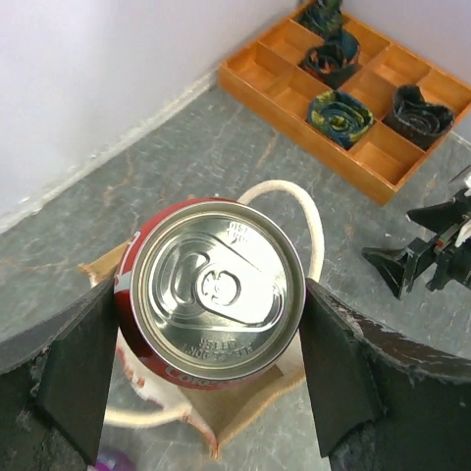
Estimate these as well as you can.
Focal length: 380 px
Measured across, the red can comes to 5.8 cm.
